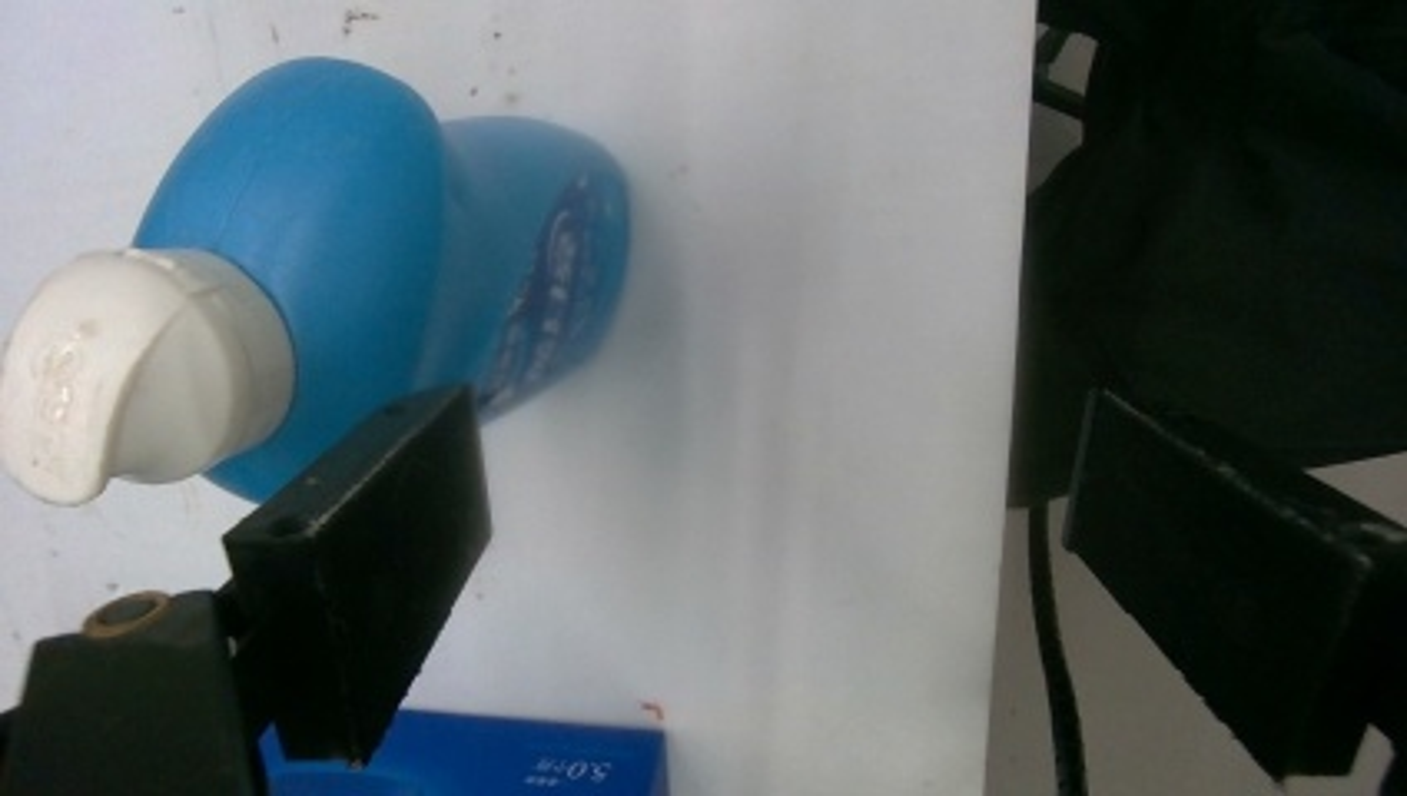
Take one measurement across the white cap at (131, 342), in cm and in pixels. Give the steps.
Physical size ≈ 3.1 cm
Edge pixels: (110, 253), (164, 479)
Apparent size = √((164 - 110)² + (479 - 253)²) = 232 px
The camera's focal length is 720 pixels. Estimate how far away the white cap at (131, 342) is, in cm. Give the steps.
Depth = focal length · physical size / apparent size = 720 · 3.1 / 232 = 9.6 cm
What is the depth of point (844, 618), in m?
0.303
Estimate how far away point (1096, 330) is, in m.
0.359
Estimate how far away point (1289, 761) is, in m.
0.067
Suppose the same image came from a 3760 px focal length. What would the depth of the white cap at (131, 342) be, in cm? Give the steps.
Depth = focal length · physical size / apparent size = 3760 · 3.1 / 232 = 50.2 cm
